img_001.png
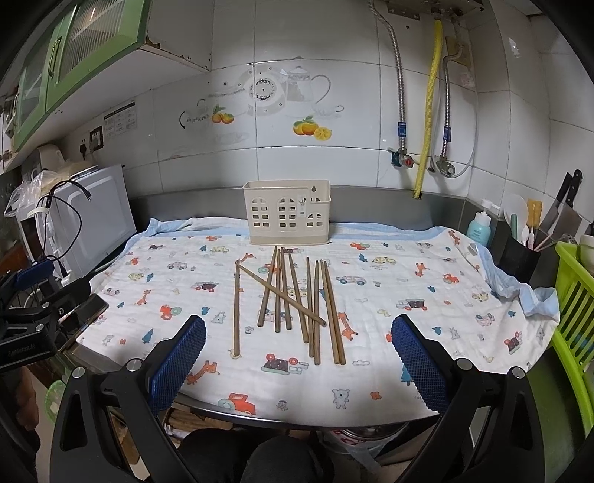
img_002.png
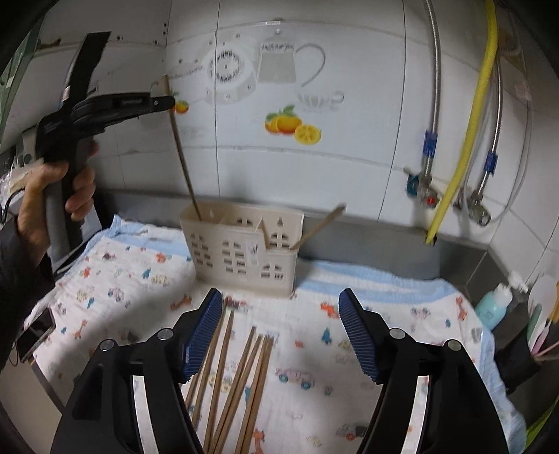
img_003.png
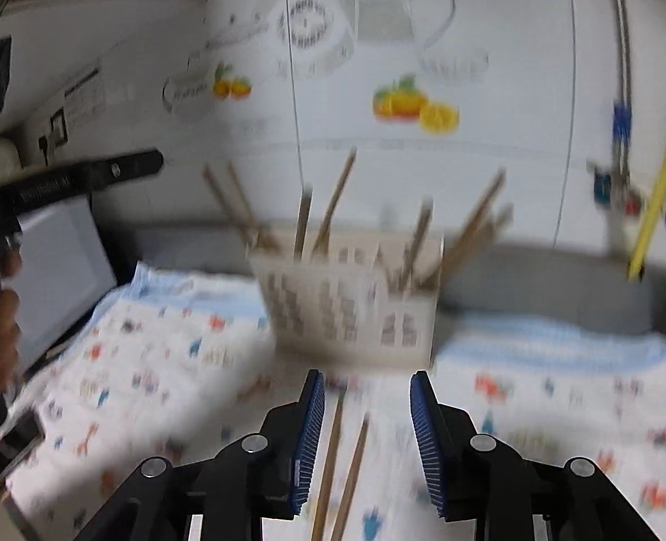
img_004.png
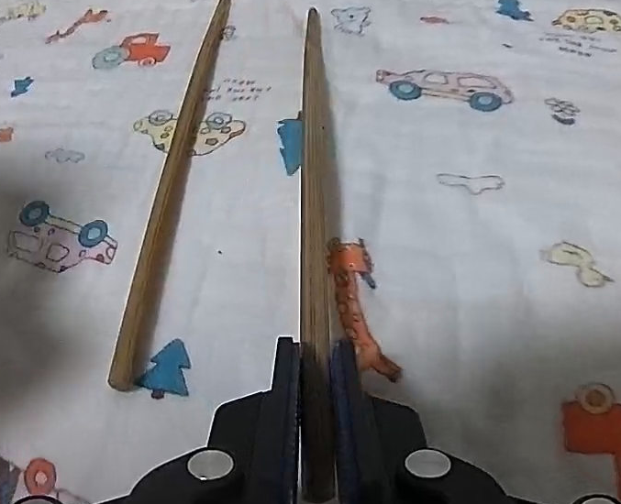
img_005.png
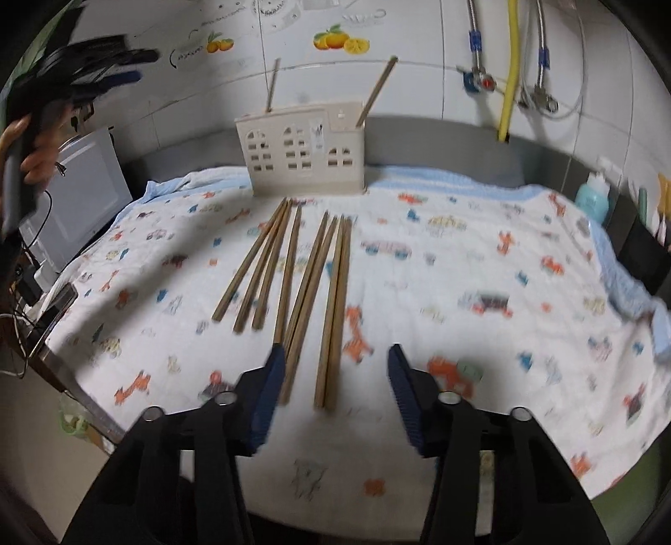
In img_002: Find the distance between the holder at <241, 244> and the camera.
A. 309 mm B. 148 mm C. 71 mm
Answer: A. 309 mm
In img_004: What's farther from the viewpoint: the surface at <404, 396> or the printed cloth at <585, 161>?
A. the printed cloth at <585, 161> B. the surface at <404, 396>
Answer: A. the printed cloth at <585, 161>
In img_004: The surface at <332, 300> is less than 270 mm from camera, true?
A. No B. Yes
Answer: B. Yes
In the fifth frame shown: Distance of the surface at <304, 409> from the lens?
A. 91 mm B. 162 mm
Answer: B. 162 mm
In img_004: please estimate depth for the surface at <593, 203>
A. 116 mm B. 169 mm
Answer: B. 169 mm
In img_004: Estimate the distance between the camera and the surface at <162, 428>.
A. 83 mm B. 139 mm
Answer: B. 139 mm
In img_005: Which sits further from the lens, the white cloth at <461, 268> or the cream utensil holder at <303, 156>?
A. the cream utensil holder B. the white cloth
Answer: A. the cream utensil holder
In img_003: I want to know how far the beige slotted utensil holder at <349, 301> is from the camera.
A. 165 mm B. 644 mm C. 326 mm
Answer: C. 326 mm
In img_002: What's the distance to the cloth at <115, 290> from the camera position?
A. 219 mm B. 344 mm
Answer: B. 344 mm
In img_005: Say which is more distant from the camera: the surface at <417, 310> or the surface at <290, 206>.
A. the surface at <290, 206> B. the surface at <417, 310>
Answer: A. the surface at <290, 206>
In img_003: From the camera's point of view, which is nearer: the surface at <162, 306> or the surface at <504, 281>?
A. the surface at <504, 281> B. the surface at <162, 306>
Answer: A. the surface at <504, 281>
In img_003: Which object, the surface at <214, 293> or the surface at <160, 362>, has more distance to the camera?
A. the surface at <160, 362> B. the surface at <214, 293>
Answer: B. the surface at <214, 293>
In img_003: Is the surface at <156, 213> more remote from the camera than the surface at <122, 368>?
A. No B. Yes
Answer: B. Yes
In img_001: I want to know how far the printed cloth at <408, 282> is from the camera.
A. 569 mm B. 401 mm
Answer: B. 401 mm
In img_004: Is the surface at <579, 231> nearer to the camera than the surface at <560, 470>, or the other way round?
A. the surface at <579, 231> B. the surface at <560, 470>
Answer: B. the surface at <560, 470>
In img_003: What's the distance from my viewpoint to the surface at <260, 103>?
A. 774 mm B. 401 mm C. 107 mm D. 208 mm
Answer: B. 401 mm
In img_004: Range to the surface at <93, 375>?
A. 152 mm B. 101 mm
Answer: A. 152 mm
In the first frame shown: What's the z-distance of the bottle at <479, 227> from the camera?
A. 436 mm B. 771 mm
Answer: A. 436 mm
